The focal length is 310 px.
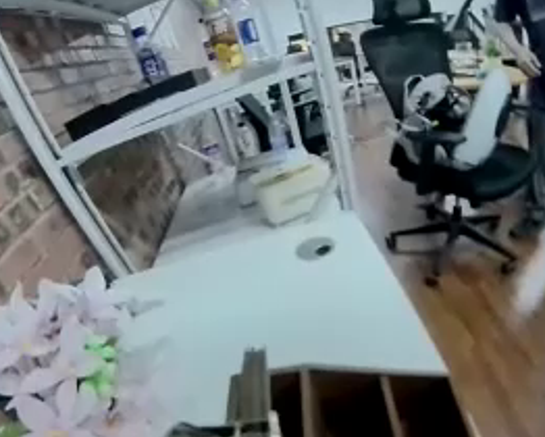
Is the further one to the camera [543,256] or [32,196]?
[543,256]

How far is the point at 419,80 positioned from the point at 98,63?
44.18 inches

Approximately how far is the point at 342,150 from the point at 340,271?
279mm

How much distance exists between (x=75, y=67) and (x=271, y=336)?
3.116ft

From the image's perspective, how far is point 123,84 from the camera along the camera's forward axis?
1129mm

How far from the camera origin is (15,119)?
51.3cm

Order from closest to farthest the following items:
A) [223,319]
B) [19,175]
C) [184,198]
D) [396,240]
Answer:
[223,319] < [19,175] < [184,198] < [396,240]

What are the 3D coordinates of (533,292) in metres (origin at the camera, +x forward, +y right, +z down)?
(1.147, 1.166, 0.258)

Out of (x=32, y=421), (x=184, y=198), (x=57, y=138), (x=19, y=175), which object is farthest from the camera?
(x=184, y=198)

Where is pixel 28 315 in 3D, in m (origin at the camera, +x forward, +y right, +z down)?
(0.211, -0.205, 0.069)

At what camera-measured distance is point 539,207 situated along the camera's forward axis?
4.951ft

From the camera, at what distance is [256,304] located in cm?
42.0

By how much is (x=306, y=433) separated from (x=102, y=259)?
2.274ft

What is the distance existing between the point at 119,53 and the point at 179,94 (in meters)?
0.851

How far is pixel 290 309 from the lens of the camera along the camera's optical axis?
397 millimetres

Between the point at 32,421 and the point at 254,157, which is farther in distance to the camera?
the point at 254,157

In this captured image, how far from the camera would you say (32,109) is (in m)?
0.537

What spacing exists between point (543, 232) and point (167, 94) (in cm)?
189.1

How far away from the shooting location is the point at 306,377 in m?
0.182

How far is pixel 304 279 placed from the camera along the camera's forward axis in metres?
0.441

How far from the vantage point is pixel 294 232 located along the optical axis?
560 mm

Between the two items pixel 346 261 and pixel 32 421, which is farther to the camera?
pixel 346 261

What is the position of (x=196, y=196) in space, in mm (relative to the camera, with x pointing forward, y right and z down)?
(1244, -298, -92)
